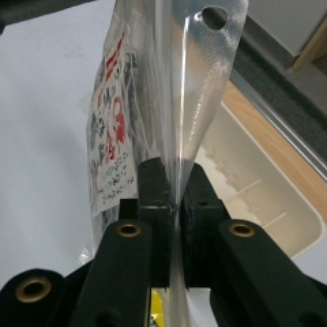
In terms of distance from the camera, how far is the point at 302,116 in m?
1.381

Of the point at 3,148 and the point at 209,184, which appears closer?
the point at 209,184

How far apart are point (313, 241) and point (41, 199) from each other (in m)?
0.326

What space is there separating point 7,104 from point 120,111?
0.372 m

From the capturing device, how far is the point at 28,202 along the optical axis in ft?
1.237

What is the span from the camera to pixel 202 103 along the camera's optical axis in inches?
3.64

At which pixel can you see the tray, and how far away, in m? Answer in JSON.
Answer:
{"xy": [262, 190], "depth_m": 0.386}

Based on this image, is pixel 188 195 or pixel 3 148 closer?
pixel 188 195

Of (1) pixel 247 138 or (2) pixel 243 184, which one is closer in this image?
(1) pixel 247 138

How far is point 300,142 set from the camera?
1.300m

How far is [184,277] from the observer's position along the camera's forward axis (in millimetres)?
82

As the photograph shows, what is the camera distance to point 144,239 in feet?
0.220

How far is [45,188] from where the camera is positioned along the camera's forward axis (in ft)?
1.280

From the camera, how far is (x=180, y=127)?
0.299ft

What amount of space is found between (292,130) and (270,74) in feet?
1.097

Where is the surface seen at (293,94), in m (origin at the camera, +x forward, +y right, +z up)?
(1.438, 0.609, 0.324)

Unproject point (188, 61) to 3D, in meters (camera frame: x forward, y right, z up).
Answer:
(0.091, 0.008, 0.031)

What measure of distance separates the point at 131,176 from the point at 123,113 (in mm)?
33

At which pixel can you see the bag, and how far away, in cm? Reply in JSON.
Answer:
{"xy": [146, 103], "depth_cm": 11.5}
